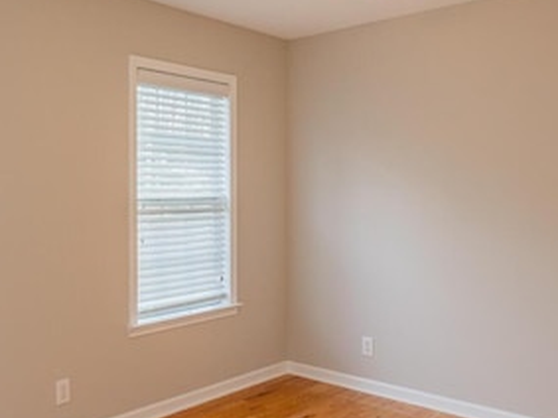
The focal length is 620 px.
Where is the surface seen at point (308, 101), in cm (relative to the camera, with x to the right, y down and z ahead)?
(20, -79, 456)

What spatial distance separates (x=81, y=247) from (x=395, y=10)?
239 centimetres

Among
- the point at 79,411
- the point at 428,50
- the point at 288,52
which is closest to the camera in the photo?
the point at 79,411

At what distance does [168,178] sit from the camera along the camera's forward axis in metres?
3.83

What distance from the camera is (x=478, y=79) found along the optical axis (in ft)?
12.4

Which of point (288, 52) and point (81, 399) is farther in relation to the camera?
point (288, 52)

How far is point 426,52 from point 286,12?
0.91 m

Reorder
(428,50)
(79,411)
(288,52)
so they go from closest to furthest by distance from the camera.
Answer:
(79,411) → (428,50) → (288,52)

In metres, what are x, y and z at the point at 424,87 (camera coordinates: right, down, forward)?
(0.91, -0.76, 3.98)

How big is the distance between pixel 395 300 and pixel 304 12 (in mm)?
1950

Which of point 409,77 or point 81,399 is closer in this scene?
point 81,399

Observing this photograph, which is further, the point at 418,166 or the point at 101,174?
the point at 418,166

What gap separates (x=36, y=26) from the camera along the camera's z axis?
10.0 ft

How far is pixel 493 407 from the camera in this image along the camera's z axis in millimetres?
3764

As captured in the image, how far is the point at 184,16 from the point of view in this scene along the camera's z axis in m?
3.86

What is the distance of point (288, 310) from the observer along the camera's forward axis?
471cm

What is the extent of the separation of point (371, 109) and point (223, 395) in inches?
84.7

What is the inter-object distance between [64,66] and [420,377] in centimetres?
286

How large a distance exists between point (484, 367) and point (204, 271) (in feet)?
5.95

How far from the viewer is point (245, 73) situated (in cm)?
432

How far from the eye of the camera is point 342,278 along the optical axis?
14.5 ft

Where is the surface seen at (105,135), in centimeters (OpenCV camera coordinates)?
(-98, -41, 341)

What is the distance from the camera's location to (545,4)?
11.6 ft
